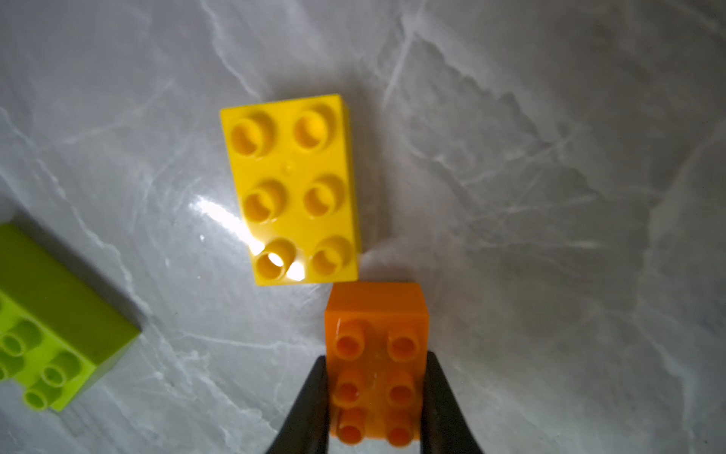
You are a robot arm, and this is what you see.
Operator: How far is it, along the gripper's heading, from the fingertips to the yellow lego brick near <288, 139>?
Robot: 0.6 cm
Operator: How far vertically does the yellow lego brick near <288, 139> sit from the gripper's forward line, in the gripper's own frame?
Robot: 7.7 cm up
Operator: The yellow lego brick near <288, 139>, left or right of the fingertips, and how much?
Robot: 1.9 cm left
Operator: Where is the orange brick near <376, 314> relative to my fingertips, in my own frame?
Robot: 0.4 cm right, 3.1 cm up and 0.4 cm back
